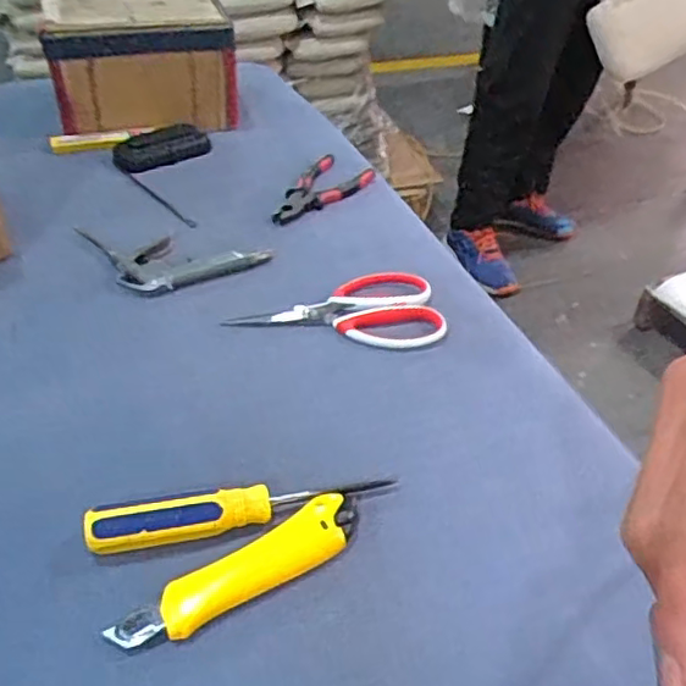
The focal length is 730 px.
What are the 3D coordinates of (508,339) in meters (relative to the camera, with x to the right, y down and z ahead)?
(0.146, -0.003, 0.641)

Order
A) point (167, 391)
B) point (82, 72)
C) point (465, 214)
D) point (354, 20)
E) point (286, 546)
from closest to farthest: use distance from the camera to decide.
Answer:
point (286, 546) < point (167, 391) < point (82, 72) < point (354, 20) < point (465, 214)

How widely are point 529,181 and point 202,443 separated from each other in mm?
1810

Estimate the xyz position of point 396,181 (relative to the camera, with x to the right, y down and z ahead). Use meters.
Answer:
(0.165, -0.501, 2.256)

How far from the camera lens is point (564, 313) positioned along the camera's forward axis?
6.304 feet

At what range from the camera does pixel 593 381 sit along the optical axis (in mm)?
1692

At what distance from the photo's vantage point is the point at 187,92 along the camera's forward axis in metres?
0.92

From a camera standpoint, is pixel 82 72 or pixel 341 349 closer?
pixel 341 349

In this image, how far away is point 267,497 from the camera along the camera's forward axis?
0.47 metres

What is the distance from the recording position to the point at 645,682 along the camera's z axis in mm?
403

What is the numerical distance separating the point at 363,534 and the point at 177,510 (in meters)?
0.12

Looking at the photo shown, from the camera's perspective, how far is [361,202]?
31.75 inches

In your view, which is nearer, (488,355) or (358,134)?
(488,355)

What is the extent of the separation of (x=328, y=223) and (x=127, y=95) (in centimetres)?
33.1

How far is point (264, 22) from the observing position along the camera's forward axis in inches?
71.27

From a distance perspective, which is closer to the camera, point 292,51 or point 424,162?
point 292,51

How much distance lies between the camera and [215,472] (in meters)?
0.51

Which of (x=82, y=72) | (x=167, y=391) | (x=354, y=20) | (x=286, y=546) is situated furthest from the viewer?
(x=354, y=20)

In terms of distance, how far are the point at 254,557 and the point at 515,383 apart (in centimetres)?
27.3

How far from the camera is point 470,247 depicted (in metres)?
2.04

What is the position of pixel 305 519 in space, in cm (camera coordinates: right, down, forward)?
(-2.4, 11.2, 46.4)

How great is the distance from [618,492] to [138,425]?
1.158 ft

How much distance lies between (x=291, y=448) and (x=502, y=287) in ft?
5.03
